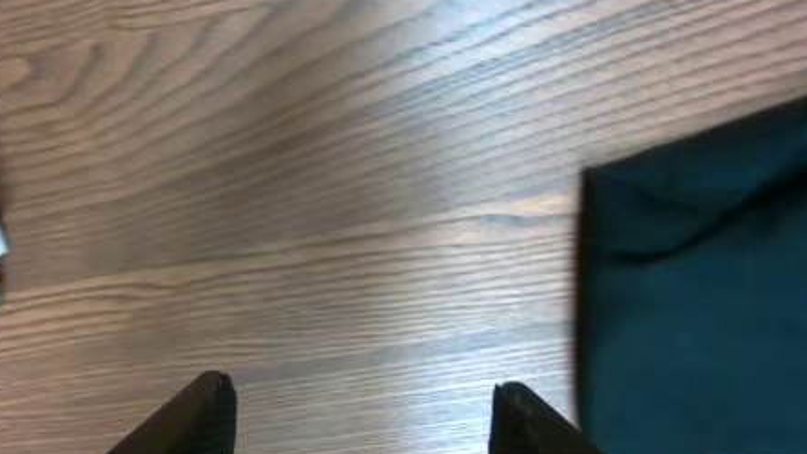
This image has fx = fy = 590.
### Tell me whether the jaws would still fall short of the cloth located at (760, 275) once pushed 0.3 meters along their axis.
nope

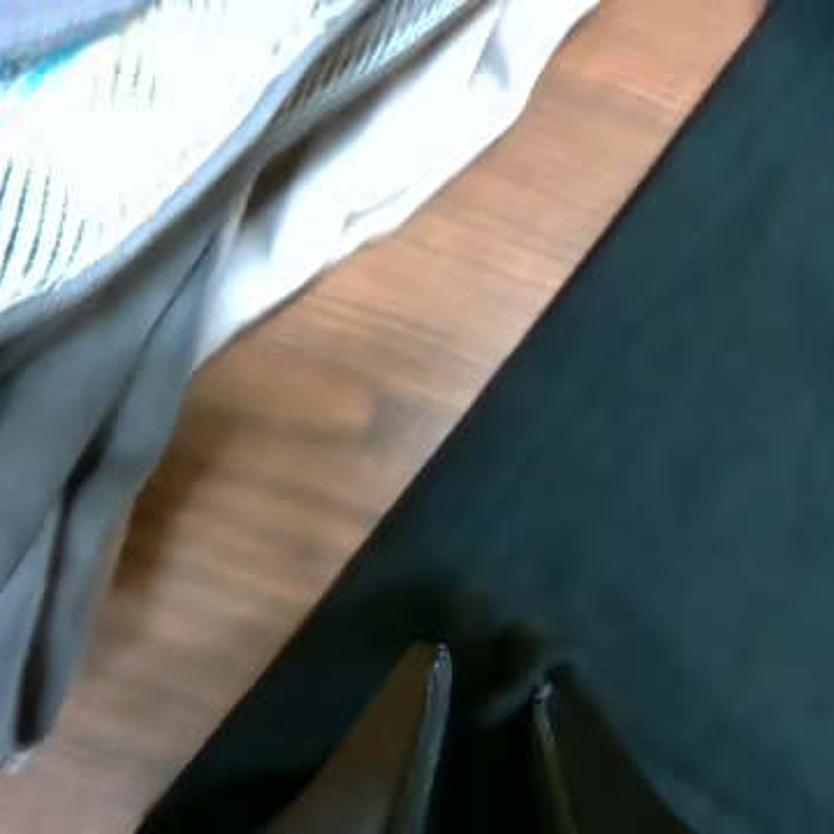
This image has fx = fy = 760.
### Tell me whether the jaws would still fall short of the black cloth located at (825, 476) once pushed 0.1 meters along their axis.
nope

